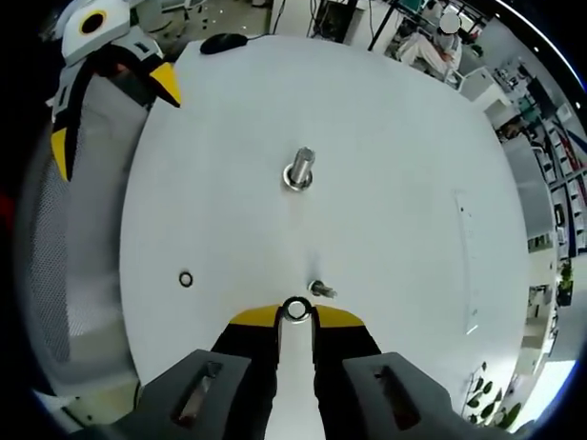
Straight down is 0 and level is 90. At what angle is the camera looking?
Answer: 16°
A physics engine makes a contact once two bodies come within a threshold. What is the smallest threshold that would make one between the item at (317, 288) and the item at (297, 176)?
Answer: 10.3 centimetres
